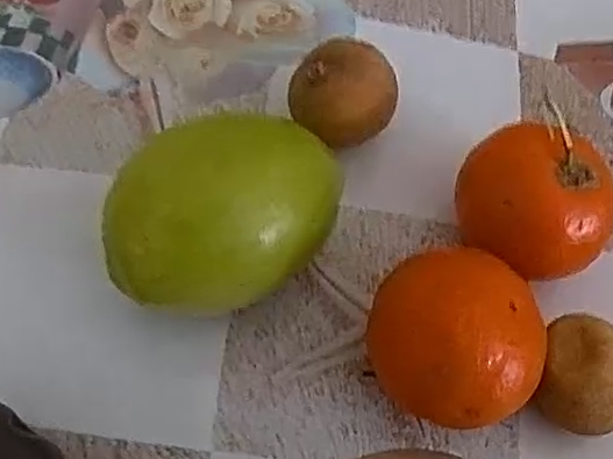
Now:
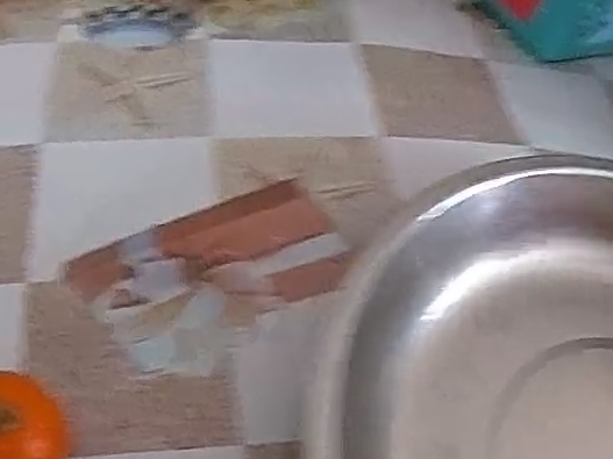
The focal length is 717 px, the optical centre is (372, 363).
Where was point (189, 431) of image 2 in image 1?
out of view
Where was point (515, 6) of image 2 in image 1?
out of view
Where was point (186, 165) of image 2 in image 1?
out of view
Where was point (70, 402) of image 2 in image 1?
hidden
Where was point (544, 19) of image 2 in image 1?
out of view
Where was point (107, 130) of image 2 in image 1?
out of view
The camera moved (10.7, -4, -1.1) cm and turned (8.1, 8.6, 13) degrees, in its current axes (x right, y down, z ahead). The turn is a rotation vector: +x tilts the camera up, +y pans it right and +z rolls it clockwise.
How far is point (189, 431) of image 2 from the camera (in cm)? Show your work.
In image 1: out of view, so can't triangulate
Depth by eye ≈ 20.6 cm
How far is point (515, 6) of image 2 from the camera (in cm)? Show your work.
In image 1: out of view, so can't triangulate
Depth by eye ≈ 32.1 cm
